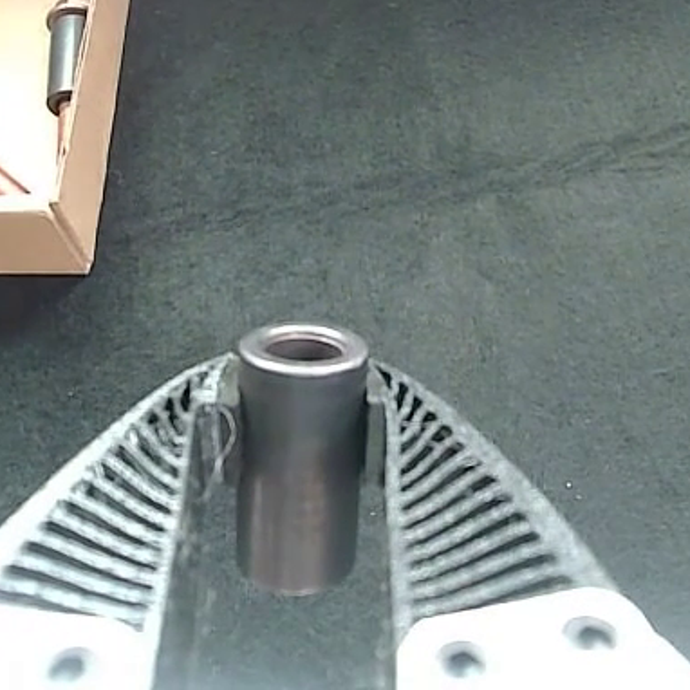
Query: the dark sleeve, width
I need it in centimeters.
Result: 1.8 cm
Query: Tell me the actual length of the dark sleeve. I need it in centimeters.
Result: 4.1 cm
